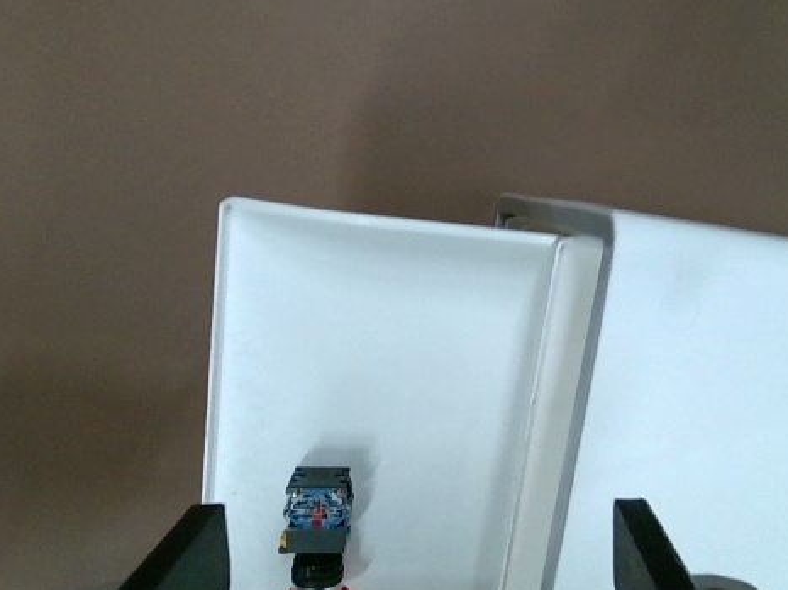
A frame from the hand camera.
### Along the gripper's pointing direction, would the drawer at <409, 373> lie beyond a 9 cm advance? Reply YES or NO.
YES

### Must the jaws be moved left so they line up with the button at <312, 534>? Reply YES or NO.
YES

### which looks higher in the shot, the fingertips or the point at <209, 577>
the fingertips

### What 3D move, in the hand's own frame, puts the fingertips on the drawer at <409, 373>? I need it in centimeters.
1.9 cm to the left, 2.5 cm down, 22.2 cm forward

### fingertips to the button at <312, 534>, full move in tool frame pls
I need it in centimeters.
7.1 cm to the left, 10.8 cm down, 19.0 cm forward

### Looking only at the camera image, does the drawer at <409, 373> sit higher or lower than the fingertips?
higher

